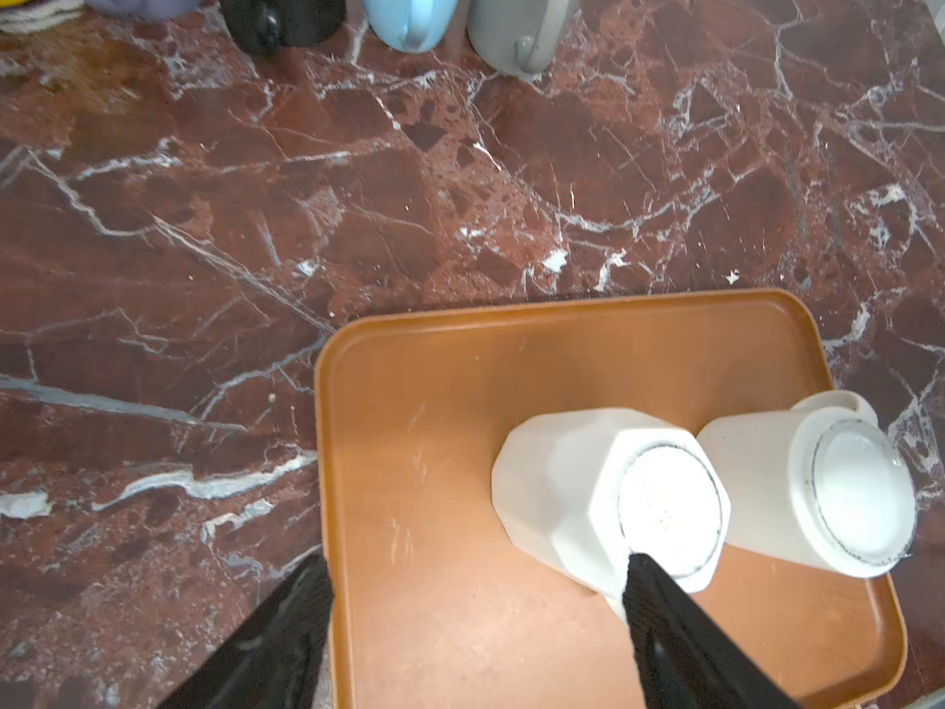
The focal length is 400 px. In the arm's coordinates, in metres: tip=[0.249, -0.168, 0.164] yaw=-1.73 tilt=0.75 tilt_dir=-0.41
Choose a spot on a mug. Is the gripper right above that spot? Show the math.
Mug: at (812, 471)
Going straight down, the gripper lands at: (414, 510)
Gap right in the picture: about 0.196 m
Gap up in the picture: about 0.019 m
Picture right, in the arm's axes = (cos(yaw), sin(yaw)) = (cos(-1.73), sin(-1.73)) = (-0.159, -0.987)
Picture up, in the arm's axes = (-sin(yaw), cos(yaw)) = (0.987, -0.159)
Move = gap right * picture right + gap up * picture up = 0.196 * (-0.159, -0.987) + 0.019 * (0.987, -0.159) = (-0.012, -0.196) m
Goal = tip + move = (0.249, -0.168) + (-0.012, -0.196) = (0.237, -0.364) m
Distance to move = sqrt((-0.012)^2 + (-0.196)^2) = 0.196 m
Lined up (within 0.02 m)? 0.196 >= 0.02, so no
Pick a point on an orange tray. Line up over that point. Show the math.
Orange tray: at (462, 625)
Going straight down, the gripper lands at: (414, 510)
Gap right in the picture: about 0.030 m
Gap up in the picture: about -0.059 m
Picture right, in the arm's axes = (cos(yaw), sin(yaw)) = (cos(-1.73), sin(-1.73)) = (-0.159, -0.987)
Picture up, in the arm's axes = (-sin(yaw), cos(yaw)) = (0.987, -0.159)
Move = gap right * picture right + gap up * picture up = 0.030 * (-0.159, -0.987) + (-0.059) * (0.987, -0.159) = (-0.063, -0.020) m
Goal = tip + move = (0.249, -0.168) + (-0.063, -0.020) = (0.186, -0.188) m
Distance to move = sqrt((-0.063)^2 + (-0.020)^2) = 0.066 m
Lined up before moving (within 0.02 m)? 0.066 >= 0.02, so no
